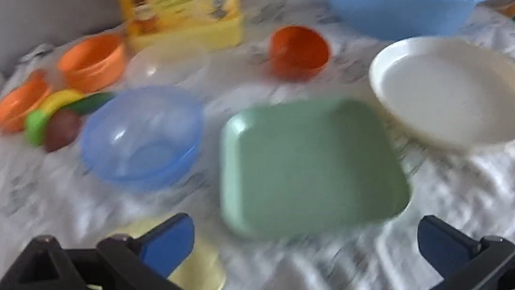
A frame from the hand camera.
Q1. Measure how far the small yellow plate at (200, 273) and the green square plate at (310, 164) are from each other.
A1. roughly 12.5 centimetres

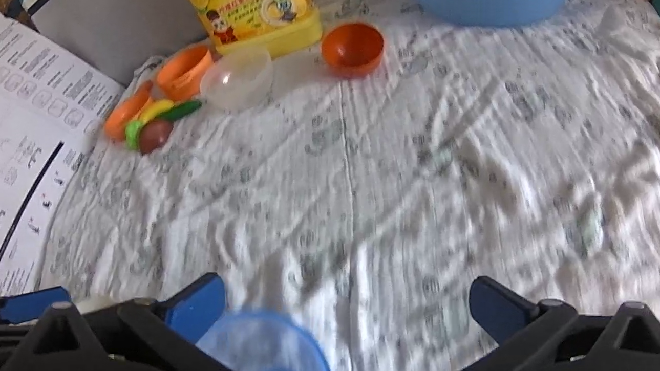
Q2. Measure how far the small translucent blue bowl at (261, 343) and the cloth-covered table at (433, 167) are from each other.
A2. roughly 18.4 centimetres

